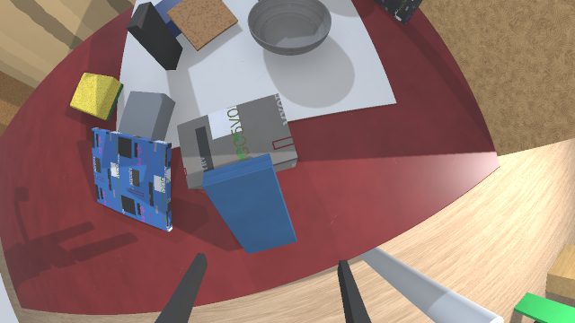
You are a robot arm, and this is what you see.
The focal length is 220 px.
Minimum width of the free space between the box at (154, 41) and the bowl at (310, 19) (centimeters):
10.8
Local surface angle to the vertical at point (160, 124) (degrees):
1
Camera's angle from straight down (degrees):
8
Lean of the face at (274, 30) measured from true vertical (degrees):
90
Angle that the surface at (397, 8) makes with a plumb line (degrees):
0
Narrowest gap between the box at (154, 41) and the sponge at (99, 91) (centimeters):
8.4
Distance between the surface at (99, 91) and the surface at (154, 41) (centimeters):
13.7
